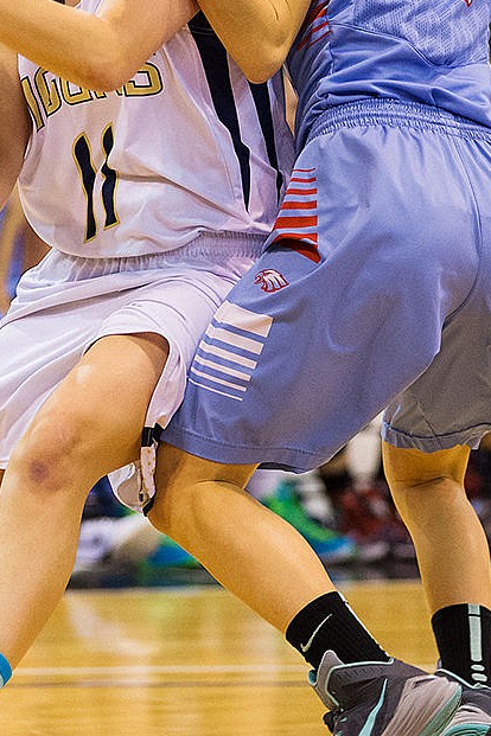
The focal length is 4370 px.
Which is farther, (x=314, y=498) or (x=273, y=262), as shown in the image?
(x=314, y=498)

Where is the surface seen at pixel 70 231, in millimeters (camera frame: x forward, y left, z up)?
(6362, 255, 199)

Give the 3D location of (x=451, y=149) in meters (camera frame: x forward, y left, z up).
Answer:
(5.90, -0.28, 0.29)

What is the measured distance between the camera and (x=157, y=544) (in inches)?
511

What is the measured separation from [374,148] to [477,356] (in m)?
0.39

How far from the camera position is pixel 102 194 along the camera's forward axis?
6260 mm

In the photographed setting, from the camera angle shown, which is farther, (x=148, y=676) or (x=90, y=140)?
(x=148, y=676)

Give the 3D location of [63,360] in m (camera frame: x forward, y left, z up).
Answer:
(6.05, 0.25, 0.01)

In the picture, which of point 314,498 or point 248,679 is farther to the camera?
point 314,498

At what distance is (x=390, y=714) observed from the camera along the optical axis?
5.60m

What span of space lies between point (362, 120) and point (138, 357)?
447 mm

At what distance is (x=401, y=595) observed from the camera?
11.6 metres

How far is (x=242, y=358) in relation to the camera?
5705 millimetres

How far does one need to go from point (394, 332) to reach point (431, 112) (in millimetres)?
395

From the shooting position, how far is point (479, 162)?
5.93 metres

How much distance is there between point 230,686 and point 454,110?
2.86 m

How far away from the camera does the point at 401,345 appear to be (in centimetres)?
572

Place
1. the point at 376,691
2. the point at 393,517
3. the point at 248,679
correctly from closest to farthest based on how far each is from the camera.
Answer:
the point at 376,691, the point at 248,679, the point at 393,517

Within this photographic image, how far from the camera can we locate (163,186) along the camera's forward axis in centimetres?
621

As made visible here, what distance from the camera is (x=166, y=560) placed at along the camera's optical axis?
1332 centimetres

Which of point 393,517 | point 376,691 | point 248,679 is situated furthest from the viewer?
point 393,517

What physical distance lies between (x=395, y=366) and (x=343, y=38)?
0.53 metres

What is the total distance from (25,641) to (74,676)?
10.6 ft
